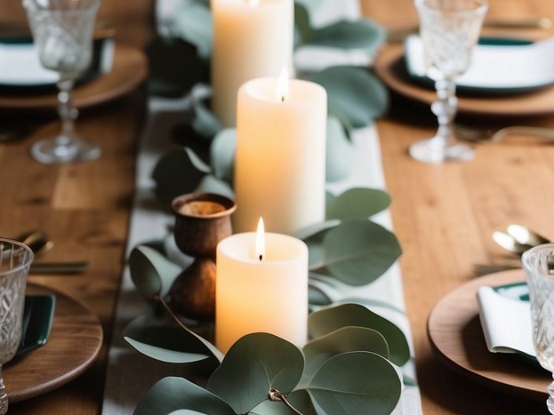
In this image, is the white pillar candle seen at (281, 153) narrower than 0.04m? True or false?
False.

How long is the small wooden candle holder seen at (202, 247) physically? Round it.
0.1m.

